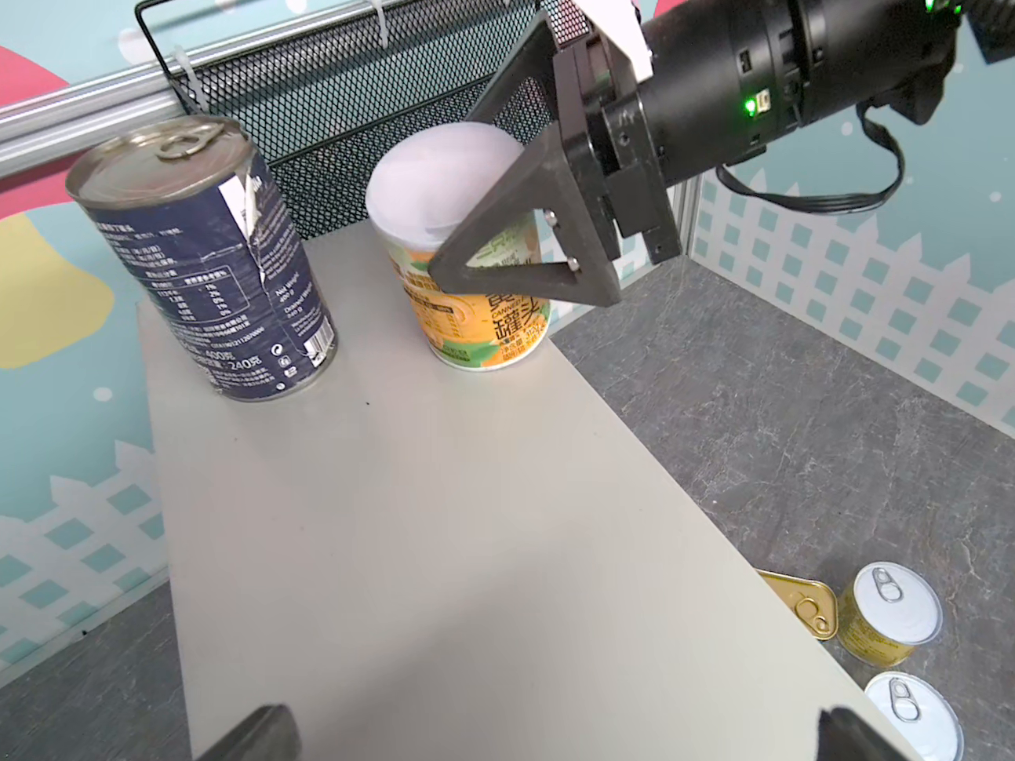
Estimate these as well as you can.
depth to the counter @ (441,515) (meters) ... 0.238
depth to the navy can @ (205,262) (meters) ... 0.228
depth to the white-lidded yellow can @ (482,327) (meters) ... 0.264
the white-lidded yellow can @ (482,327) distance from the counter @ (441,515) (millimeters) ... 90
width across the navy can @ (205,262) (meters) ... 0.072
